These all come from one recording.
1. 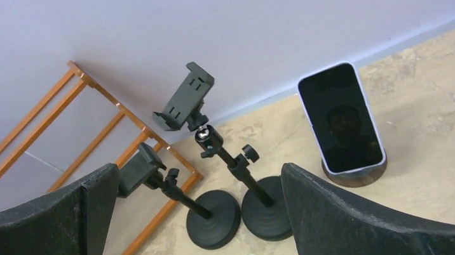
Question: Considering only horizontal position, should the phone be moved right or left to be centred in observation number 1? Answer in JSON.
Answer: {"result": "left"}

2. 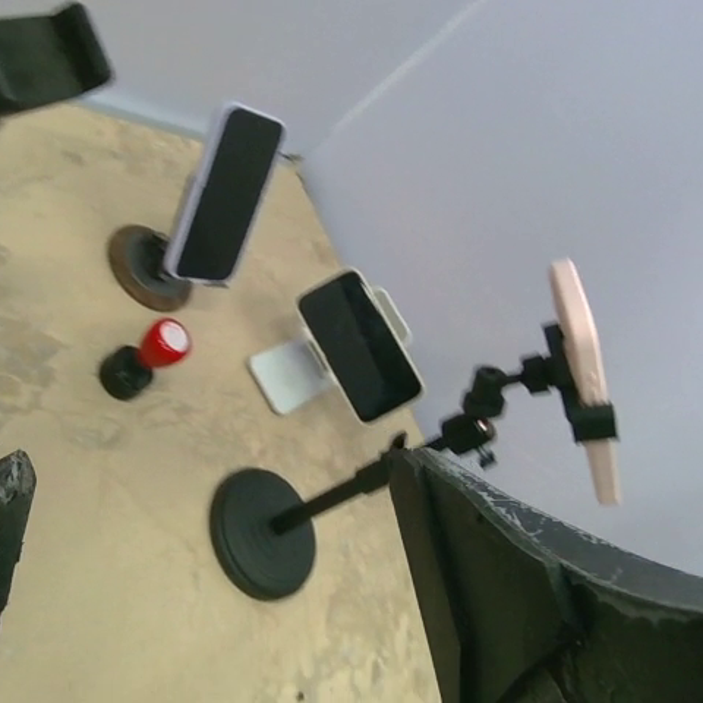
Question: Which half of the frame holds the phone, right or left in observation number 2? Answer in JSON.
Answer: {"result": "left"}

